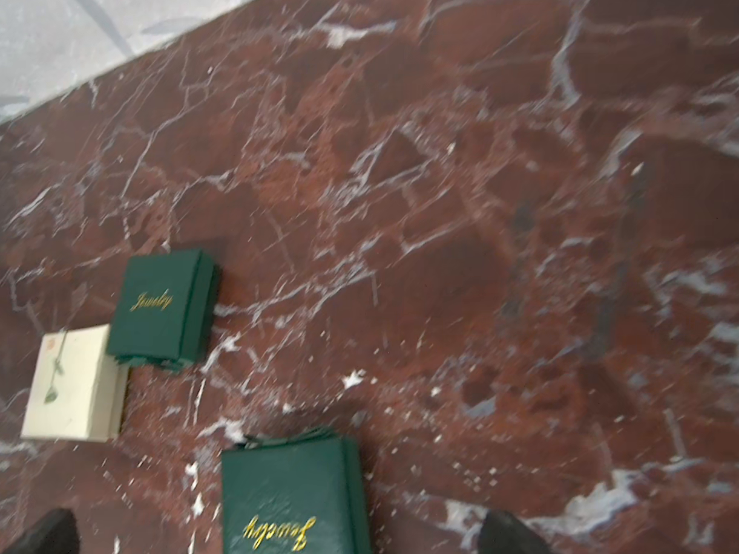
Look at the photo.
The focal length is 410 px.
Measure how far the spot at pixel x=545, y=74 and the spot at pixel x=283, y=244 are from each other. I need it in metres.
0.209 m
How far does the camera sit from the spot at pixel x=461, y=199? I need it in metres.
0.298 m
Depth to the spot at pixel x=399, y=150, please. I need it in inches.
12.9 in
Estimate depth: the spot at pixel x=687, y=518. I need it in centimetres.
21.4 cm
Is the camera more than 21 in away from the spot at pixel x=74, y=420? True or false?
False
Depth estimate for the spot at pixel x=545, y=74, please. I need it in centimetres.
31.3 cm
